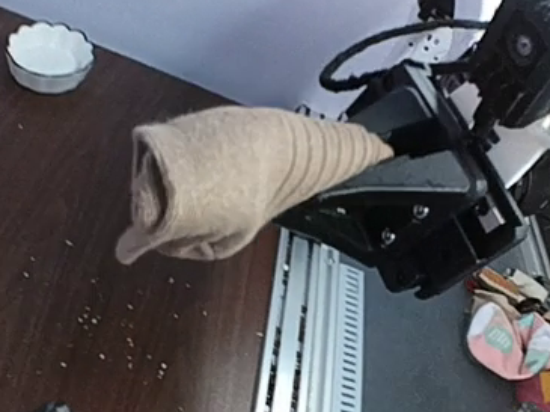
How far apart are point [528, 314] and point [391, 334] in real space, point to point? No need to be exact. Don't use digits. Twenty-five centimetres
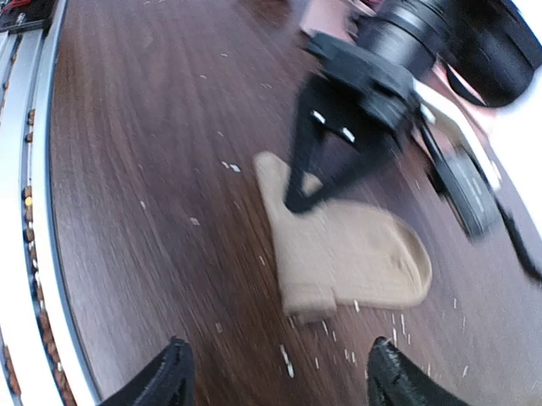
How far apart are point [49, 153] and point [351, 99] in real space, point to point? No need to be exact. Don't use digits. Twenty centimetres
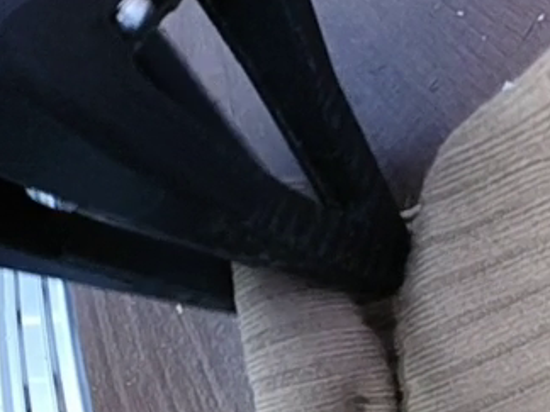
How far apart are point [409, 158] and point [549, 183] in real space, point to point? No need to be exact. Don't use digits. Three centimetres
